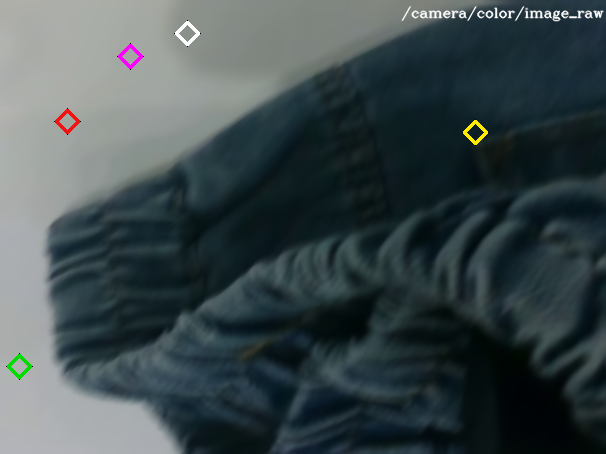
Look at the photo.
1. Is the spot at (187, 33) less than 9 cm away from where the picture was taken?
no
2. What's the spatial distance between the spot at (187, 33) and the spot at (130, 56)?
approx. 1.9 cm
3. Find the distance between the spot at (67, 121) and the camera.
approx. 22.0 cm
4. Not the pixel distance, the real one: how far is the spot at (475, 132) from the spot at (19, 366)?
approx. 16.3 cm
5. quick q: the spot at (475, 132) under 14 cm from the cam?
no
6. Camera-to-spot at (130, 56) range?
approx. 21.9 cm
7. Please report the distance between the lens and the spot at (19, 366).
approx. 23.2 cm
